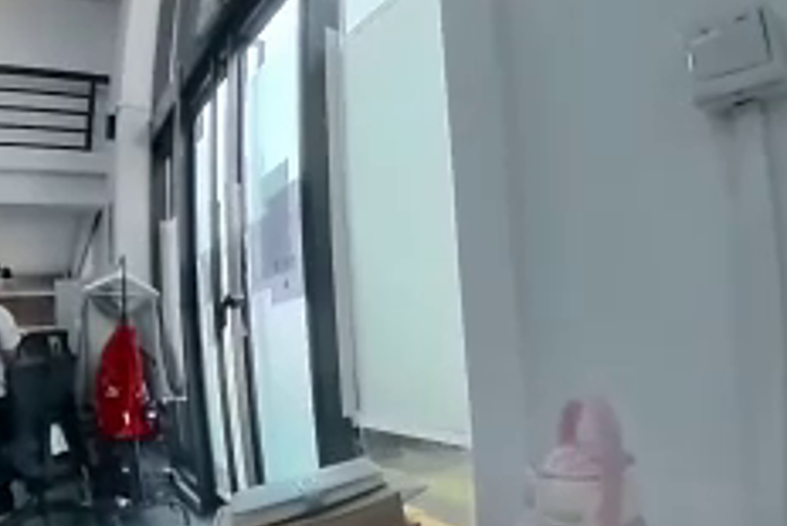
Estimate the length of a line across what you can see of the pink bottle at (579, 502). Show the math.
Actual size ≈ 7.6 cm
Opposite edges: (527, 502), (636, 502)
Apparent size = 636 - 527 = 109 px
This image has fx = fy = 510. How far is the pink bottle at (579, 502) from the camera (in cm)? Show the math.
Depth = focal length × actual size / apparent size = 510 × 7.6 / 109 = 35.6 cm
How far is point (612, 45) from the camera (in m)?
0.508
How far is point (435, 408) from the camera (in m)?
1.261
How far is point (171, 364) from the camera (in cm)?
264.6
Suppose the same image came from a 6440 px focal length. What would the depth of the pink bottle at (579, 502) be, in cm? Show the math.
Depth = focal length × actual size / apparent size = 6440 × 7.6 / 109 = 449.0 cm
